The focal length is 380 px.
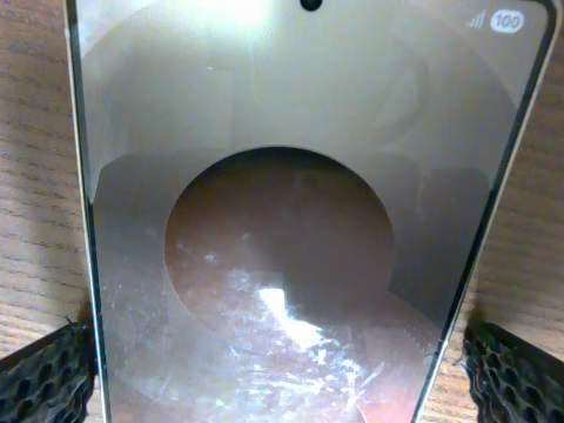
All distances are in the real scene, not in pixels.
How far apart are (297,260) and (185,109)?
36 mm

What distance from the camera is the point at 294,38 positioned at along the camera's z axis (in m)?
0.06

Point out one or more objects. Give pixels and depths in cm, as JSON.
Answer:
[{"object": "phone", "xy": [284, 176], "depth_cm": 7.1}]

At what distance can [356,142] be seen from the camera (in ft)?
0.22

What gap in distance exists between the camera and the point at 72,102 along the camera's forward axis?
7.3cm

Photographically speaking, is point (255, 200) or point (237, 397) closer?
point (255, 200)

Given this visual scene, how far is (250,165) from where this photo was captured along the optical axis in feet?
0.23

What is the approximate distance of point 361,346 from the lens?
0.290 ft

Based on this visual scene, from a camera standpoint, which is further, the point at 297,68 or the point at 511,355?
the point at 511,355

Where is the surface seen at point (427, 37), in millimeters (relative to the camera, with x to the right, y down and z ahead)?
(23, -28, 61)

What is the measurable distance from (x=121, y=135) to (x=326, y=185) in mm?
38

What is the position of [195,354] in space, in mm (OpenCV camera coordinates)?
(-20, 33, 89)

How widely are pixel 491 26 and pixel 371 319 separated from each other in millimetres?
60

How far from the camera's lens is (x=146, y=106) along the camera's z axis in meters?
0.07

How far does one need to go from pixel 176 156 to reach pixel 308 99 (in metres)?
0.03

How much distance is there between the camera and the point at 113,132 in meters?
0.07

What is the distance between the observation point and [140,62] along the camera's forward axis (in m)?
0.06

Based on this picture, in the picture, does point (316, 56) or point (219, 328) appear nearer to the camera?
point (316, 56)
